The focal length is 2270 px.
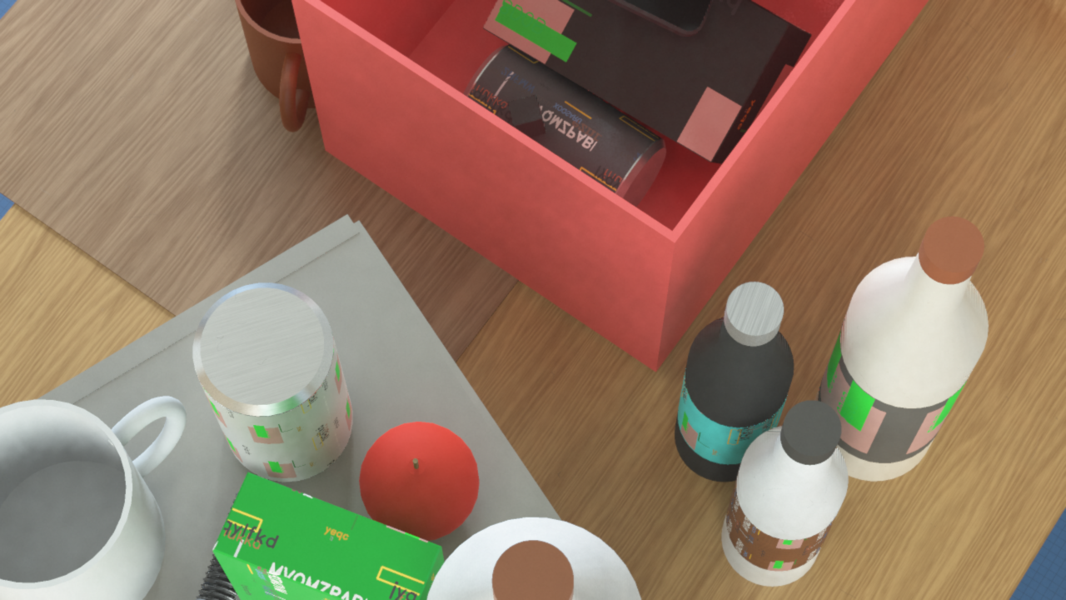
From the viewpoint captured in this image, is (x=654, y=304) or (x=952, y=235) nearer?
(x=952, y=235)

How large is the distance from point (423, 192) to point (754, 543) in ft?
1.005

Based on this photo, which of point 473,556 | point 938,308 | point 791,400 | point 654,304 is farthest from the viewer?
point 791,400

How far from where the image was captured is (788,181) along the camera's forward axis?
1.436 meters

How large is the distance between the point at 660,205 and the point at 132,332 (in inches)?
13.55

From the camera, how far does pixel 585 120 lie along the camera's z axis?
140.5 cm

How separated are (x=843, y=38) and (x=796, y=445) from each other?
26.5 cm

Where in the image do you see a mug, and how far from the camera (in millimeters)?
(80,502), 1157 millimeters

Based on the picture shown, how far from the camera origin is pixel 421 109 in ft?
4.238

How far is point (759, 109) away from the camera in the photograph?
141.0 centimetres

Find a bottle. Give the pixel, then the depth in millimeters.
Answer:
(786,497), 1224 millimeters

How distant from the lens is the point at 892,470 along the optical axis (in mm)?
1378

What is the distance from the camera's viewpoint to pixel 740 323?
1.189 metres

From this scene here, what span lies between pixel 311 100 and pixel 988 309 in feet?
1.489

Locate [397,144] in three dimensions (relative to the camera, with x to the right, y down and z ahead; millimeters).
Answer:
(-82, -94, 1371)

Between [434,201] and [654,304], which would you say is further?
[434,201]

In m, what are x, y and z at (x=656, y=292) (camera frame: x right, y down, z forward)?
(0.071, -0.004, 1.298)

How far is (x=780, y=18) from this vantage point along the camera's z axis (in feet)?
4.519

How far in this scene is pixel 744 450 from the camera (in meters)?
1.336
